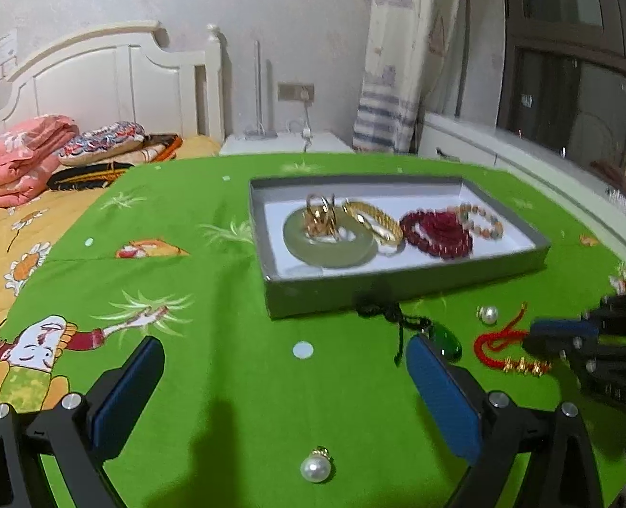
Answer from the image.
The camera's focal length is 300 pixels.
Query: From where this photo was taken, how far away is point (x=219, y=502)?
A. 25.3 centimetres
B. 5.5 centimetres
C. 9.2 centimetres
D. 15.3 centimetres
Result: C.
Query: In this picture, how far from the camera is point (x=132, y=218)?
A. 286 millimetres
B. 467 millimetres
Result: A.
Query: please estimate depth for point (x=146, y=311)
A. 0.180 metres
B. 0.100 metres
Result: A.
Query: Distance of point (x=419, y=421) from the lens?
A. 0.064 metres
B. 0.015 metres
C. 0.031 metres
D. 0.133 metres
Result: D.
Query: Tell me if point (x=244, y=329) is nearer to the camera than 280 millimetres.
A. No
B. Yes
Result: B.
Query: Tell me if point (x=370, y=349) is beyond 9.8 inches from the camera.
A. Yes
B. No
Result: B.
